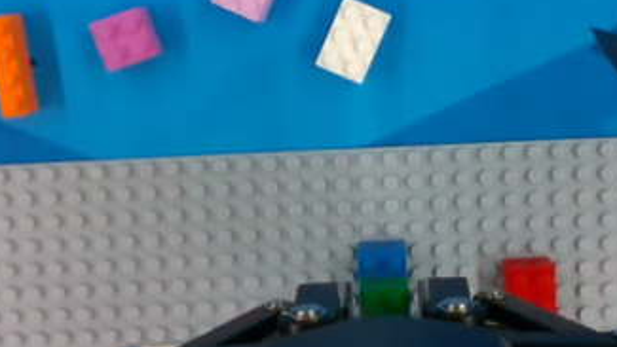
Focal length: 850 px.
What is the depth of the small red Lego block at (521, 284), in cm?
28.3
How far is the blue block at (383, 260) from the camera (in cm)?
26.6
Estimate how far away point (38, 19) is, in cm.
27.9
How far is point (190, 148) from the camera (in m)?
0.28
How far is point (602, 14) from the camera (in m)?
0.28
